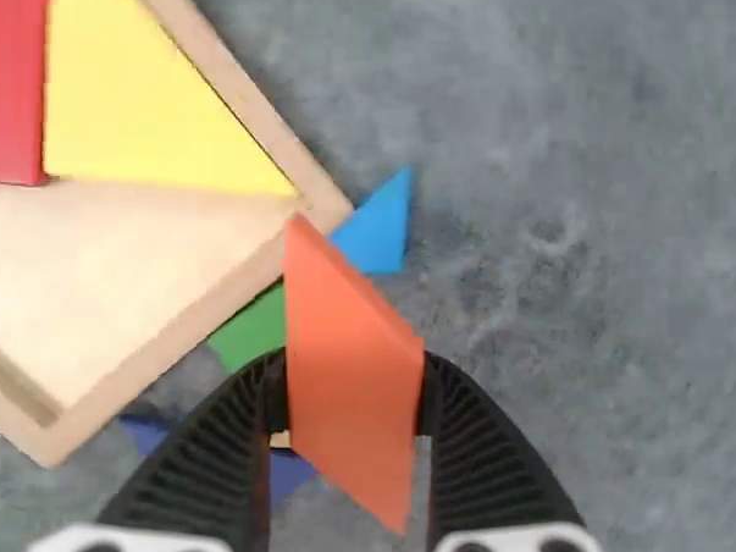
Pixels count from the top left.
[request] In this picture, how far from the camera is the blue triangle at column 378, row 224?
[reply] ~6.8 inches
[request] In this picture, how far from the camera is the spot at pixel column 710, row 428?
[reply] ~8.4 inches
[request] In this picture, how far from the camera is the spot at pixel column 40, row 263?
[reply] ~6.5 inches
[request] In this picture, how far from the camera is the spot at pixel column 421, row 45?
[reply] ~6.7 inches
[request] In this picture, how far from the camera is the spot at pixel column 706, row 414?
[reply] ~8.4 inches
[request] In this picture, how far from the camera is the spot at pixel column 339, row 193?
[reply] ~6.6 inches
[request] If I drew a straight line from the spot at pixel column 710, row 428 to the blue triangle at column 378, row 224, how long would it be?
[reply] ~6.2 inches
